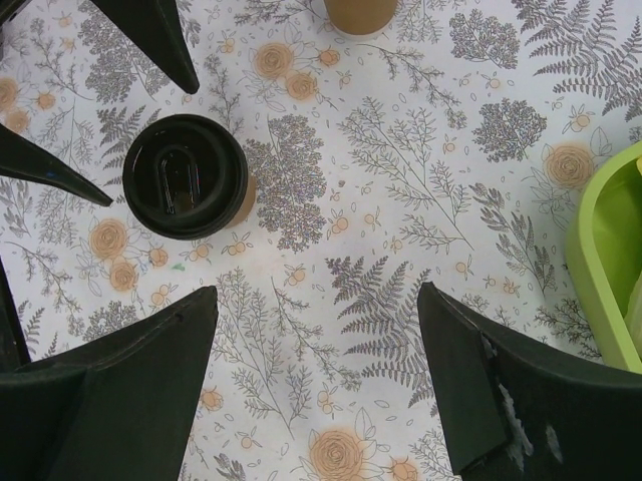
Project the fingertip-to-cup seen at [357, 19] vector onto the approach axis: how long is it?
Approximately 11.4 inches.
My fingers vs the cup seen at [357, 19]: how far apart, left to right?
Best guess: 1.2 inches right.
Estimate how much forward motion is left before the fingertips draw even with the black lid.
About 5.7 inches along the axis.
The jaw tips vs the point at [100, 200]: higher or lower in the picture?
The jaw tips are lower in the picture.
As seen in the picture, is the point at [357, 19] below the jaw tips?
No.
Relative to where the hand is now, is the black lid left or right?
Should be left.
